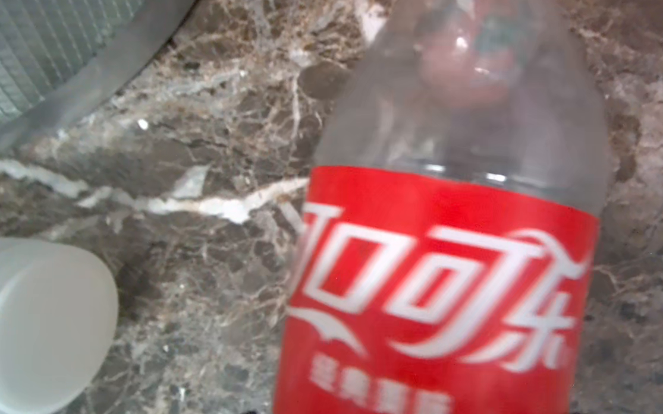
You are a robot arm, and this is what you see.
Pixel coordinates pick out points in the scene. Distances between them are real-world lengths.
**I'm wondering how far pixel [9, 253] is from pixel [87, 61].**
It comes to 53mm.

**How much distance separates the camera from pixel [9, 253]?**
109mm, roughly.

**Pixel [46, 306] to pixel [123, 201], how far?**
Around 44mm.

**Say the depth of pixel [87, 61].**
Maybe 130mm.

